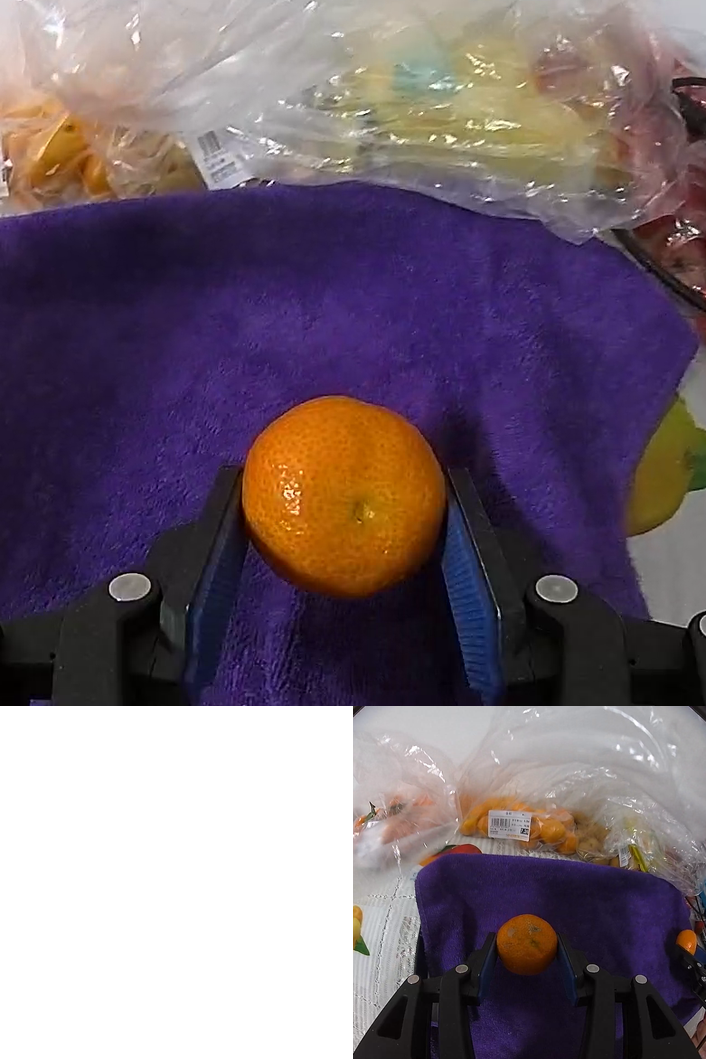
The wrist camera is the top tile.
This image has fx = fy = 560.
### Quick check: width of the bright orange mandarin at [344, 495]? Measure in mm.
40

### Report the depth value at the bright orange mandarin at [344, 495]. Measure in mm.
97

